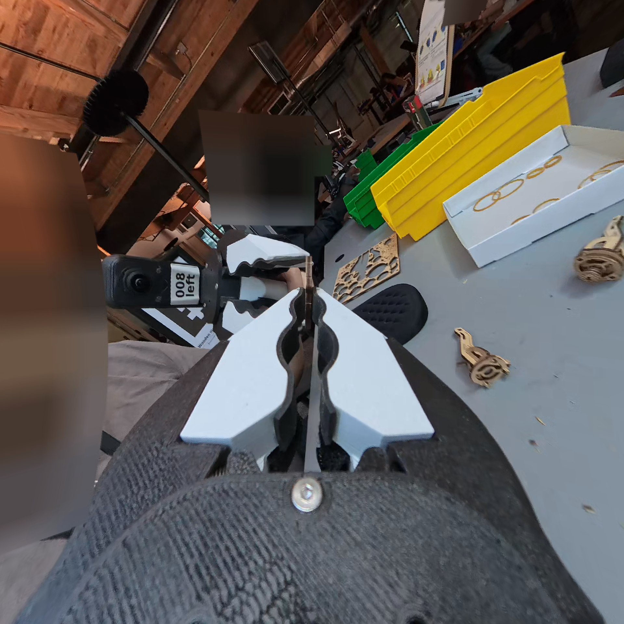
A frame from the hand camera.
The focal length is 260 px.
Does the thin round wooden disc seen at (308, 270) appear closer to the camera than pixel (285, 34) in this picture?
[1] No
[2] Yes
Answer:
[2] Yes
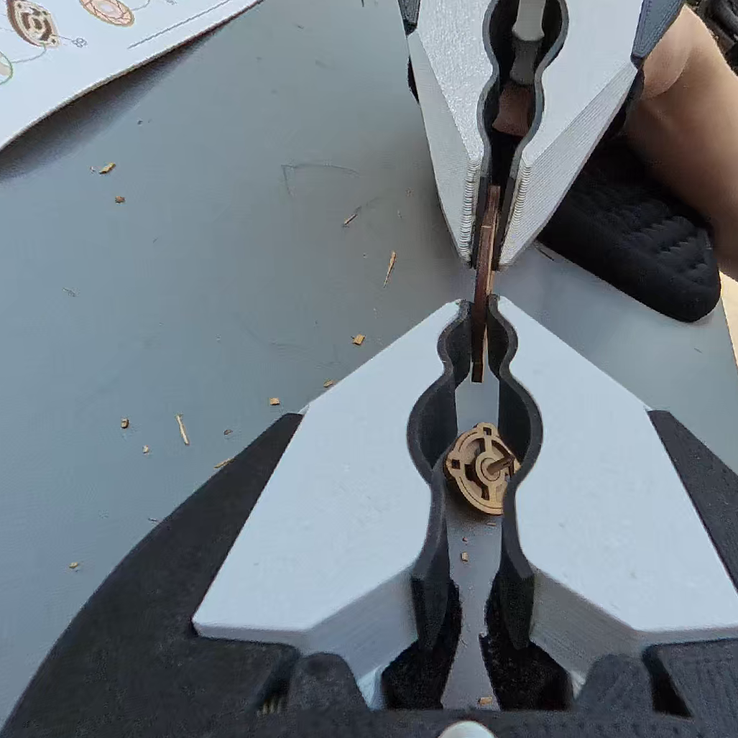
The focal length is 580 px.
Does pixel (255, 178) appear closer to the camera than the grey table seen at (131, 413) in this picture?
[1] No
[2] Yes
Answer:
[1] No
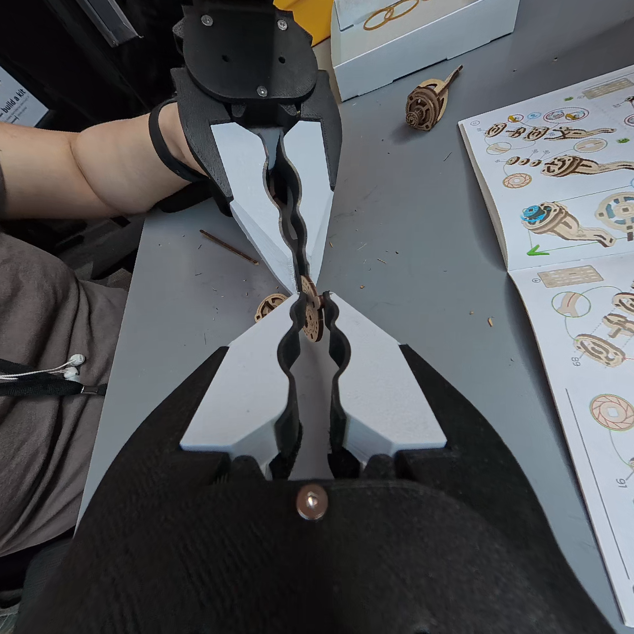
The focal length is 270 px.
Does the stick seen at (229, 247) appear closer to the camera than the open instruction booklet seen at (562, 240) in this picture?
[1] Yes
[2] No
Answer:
[2] No
